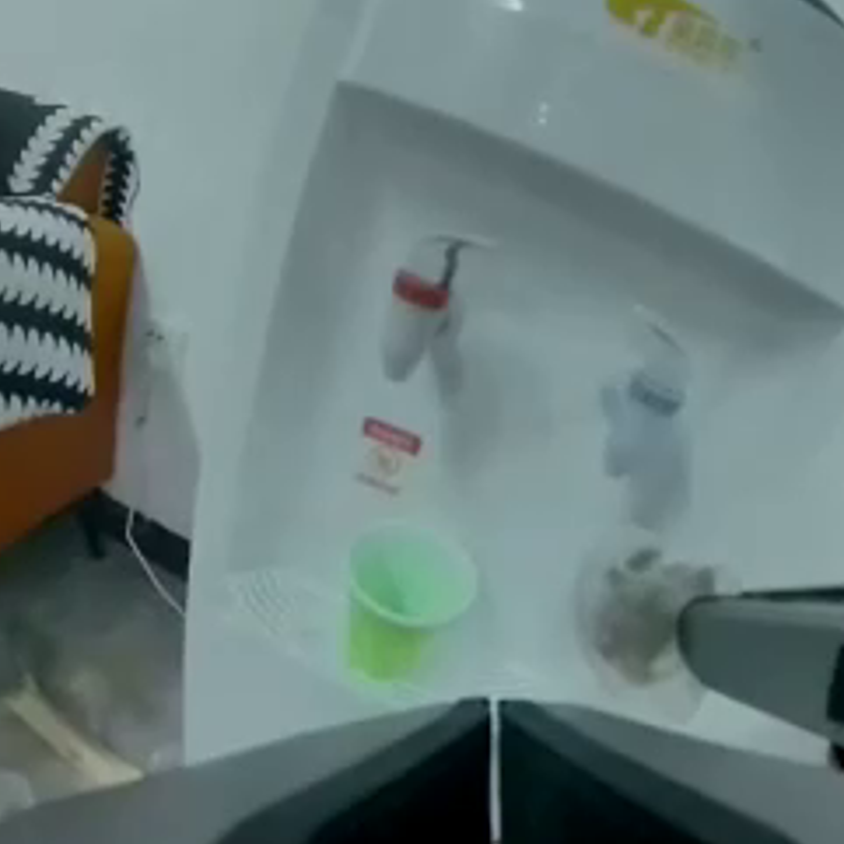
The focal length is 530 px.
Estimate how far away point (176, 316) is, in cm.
58.8
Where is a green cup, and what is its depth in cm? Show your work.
Position in the image: (414, 586)
Edge pixels: (411, 523), (411, 677)
Size in pixels = 677 − 523 = 154 px
True size ≈ 9.4 cm
Distance from the camera = focal length × true size / size in pixels = 530 × 9.4 / 154 = 32.4 cm
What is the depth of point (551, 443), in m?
0.28
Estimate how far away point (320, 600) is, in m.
0.33
